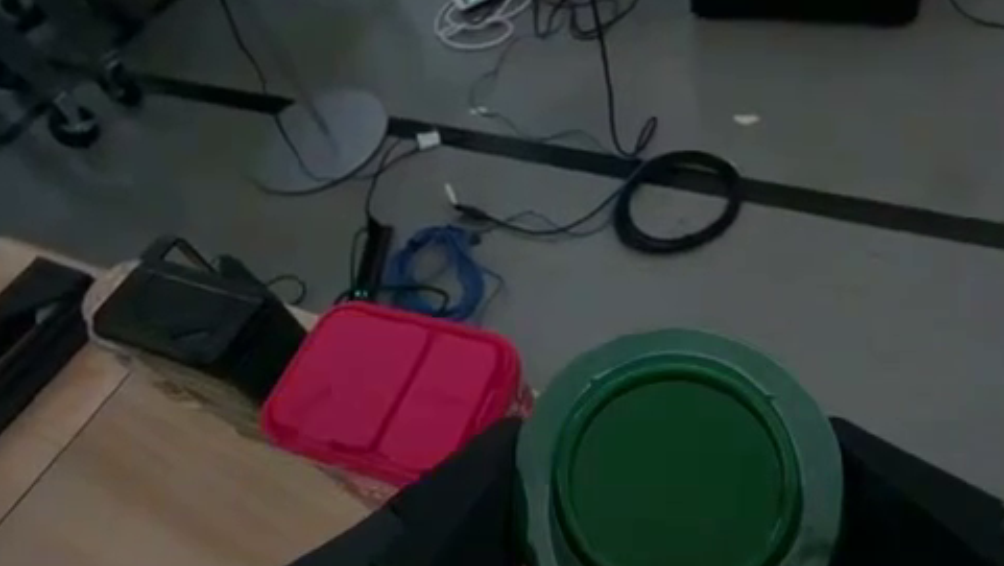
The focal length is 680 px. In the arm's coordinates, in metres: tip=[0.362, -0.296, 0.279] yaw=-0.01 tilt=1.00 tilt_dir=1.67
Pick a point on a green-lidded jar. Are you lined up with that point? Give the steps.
Green-lidded jar: at (677, 481)
Spot straight below the gripper: (671, 445)
Error right in the image ≈ 0.001 m
Error up in the image ≈ -0.014 m
Image right, in the arm's axes = (cos(yaw), sin(yaw)) = (cos(-0.01), sin(-0.01)) = (1.000, -0.010)
Image up, in the arm's axes = (-sin(yaw), cos(yaw)) = (0.010, 1.000)
Move = error right × image right + error up × image up = 0.001 × (1.000, -0.010) + (-0.014) × (0.010, 1.000) = (0.001, -0.014) m
New position = tip + move = (0.362, -0.296) + (0.001, -0.014) = (0.363, -0.310) m
Length of the move = √(0.001² + (-0.014)²) = 0.014 m
Lined up (within 0.02 m)? 0.014 < 0.02, so yes
